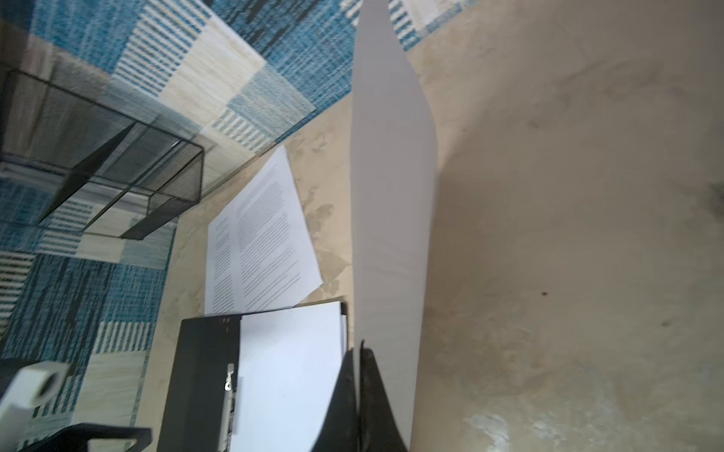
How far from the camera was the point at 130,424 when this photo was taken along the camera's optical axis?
638mm

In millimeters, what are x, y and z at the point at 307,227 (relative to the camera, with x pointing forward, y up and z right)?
(400, -6, -79)

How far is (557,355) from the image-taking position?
0.618ft

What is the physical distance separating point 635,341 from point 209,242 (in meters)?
0.699

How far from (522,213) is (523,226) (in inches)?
0.44

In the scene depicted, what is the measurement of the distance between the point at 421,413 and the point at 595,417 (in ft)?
0.414

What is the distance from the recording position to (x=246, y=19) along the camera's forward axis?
359mm

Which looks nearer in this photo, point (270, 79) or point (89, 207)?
point (270, 79)

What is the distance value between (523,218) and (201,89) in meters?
0.530

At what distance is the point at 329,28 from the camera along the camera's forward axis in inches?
14.63

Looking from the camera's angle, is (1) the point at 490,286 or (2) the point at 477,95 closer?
(1) the point at 490,286

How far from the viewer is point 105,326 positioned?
0.649 m

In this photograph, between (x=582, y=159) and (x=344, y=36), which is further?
(x=344, y=36)

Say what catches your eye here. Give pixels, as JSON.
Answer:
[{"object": "printed sheet", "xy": [391, 196]}]

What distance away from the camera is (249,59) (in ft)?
1.340

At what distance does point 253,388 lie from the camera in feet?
1.227

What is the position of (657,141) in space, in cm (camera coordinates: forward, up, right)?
(18.7, 5.7, 22.1)

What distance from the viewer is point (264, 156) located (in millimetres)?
551
